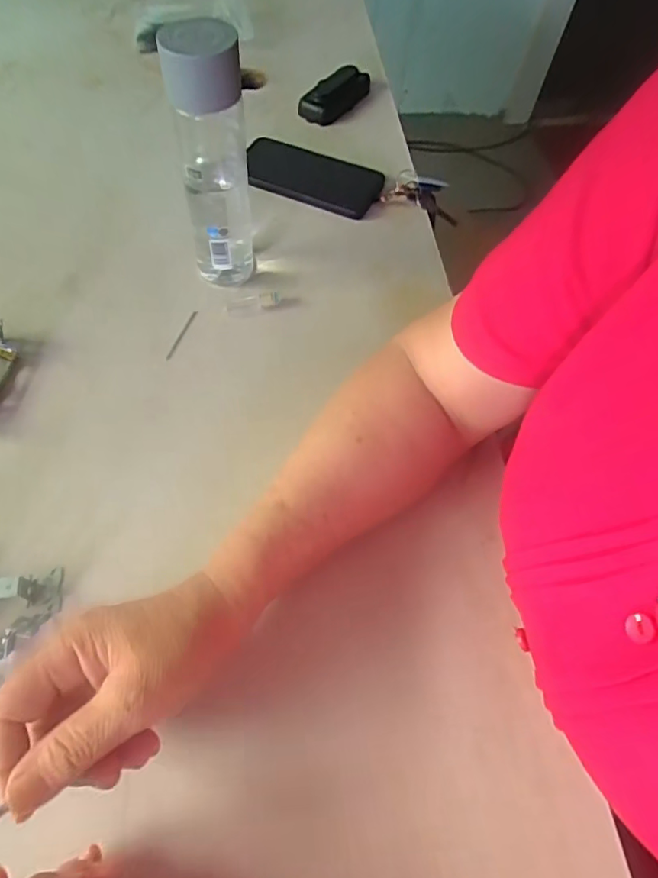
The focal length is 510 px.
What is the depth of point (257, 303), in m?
0.484
